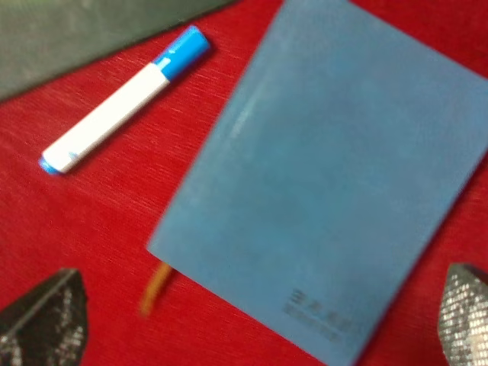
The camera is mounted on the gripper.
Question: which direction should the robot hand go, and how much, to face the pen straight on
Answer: 0.079m left and 0.002m up

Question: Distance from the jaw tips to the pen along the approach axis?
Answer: 0.216m

